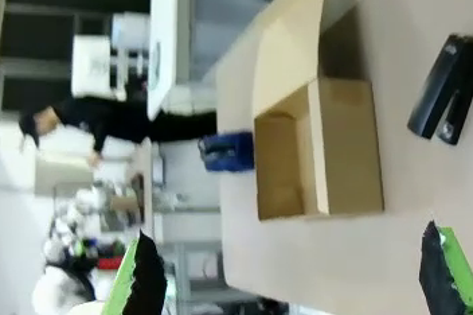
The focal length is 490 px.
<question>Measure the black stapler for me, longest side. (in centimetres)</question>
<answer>About 11.0 cm</answer>
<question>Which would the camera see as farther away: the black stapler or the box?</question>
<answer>The box</answer>
